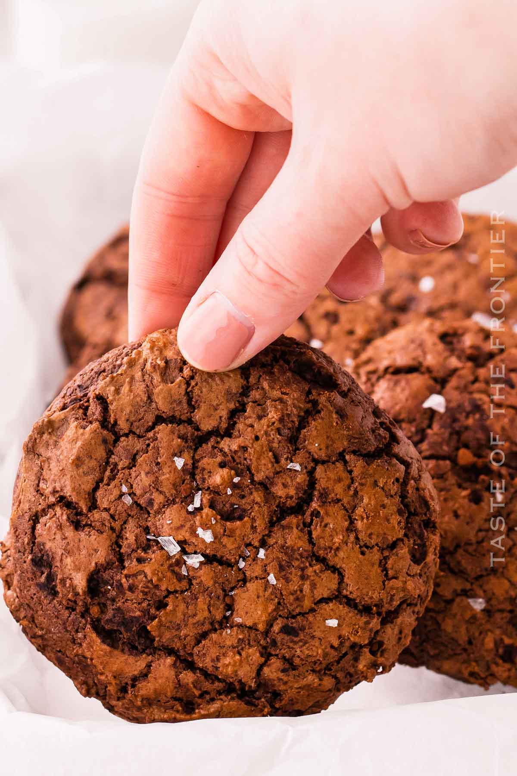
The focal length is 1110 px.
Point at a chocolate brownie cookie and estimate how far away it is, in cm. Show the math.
Position in the image: (98, 304)
Endpoints: (72, 376), (123, 226)
Span in pixels = √((123 − 72)² + (376 − 226)²) = 158 px
True span ≈ 3.9 cm
Distance from the camera = focal length × true span ÷ span in pixels = 1110 × 3.9 ÷ 158 = 27.4 cm
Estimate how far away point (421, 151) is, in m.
0.144
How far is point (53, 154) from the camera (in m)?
0.290
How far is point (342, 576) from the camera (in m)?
0.169
